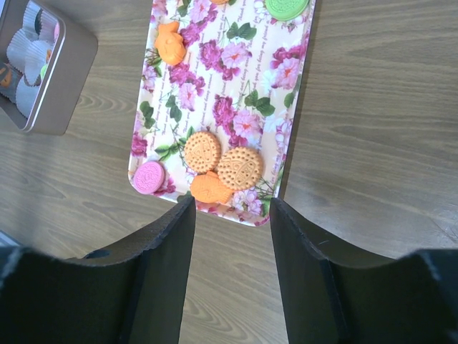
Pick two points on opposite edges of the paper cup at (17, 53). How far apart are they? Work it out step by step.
True size ≈ 6.8 cm
Endpoints: (14, 67), (23, 29)
Apparent size = √((23 − 14)² + (67 − 29)²) = 39 px
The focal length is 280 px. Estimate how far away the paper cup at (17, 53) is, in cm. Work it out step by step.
Distance = focal length × true size / apparent size = 280 × 6.8 / 39 = 48.8 cm
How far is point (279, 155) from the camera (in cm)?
28.9
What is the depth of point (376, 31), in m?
0.250
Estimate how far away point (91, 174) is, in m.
0.444
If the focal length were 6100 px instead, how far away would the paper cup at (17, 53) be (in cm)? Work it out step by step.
Distance = focal length × true size / apparent size = 6100 × 6.8 / 39 = 1063.6 cm
